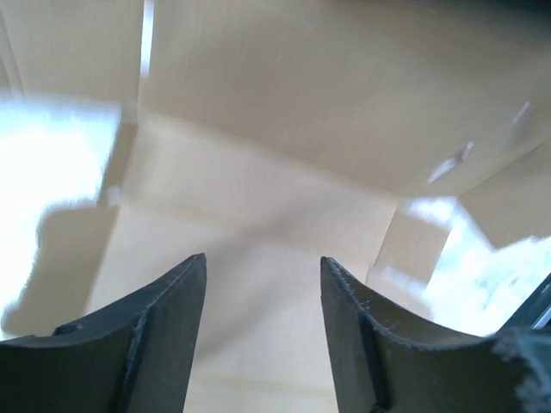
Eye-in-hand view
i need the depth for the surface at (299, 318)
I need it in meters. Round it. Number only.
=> 0.22
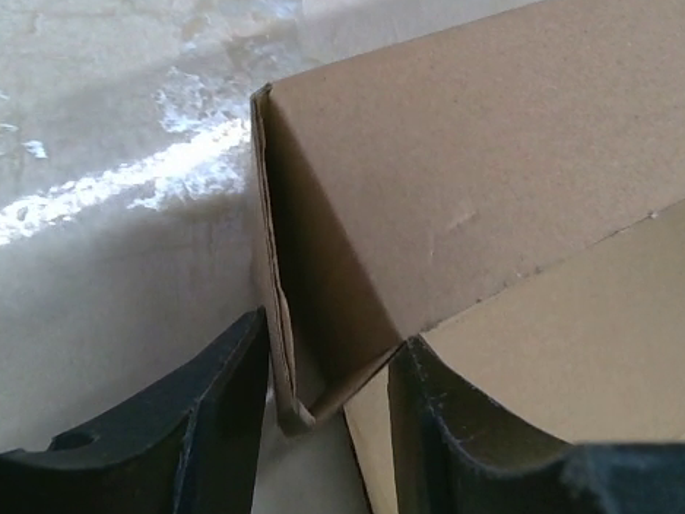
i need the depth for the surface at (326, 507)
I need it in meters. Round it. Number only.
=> 0.19
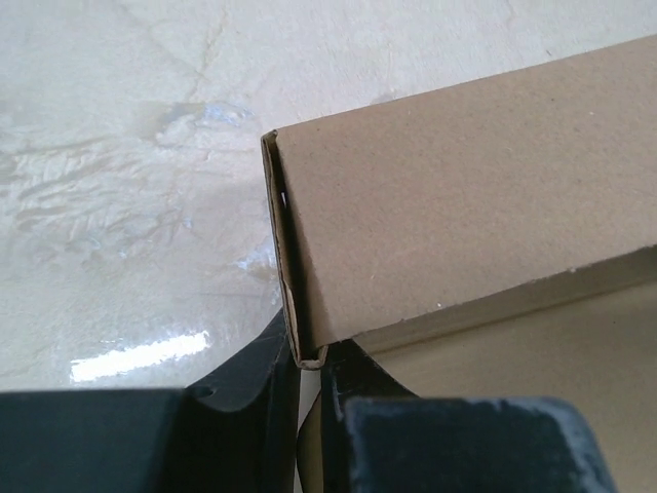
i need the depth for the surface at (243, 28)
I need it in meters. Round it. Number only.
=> 0.21
